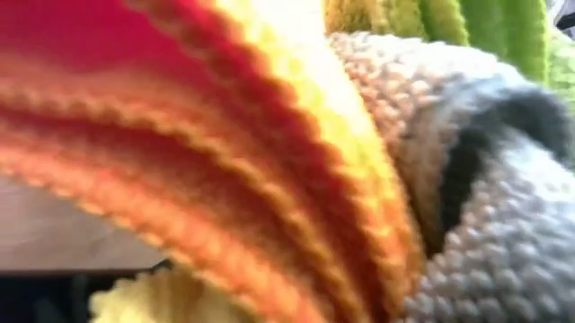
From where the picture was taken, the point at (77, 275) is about 5 inches away.
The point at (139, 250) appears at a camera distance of 5 inches.
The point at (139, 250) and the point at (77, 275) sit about 1 inch from each other.
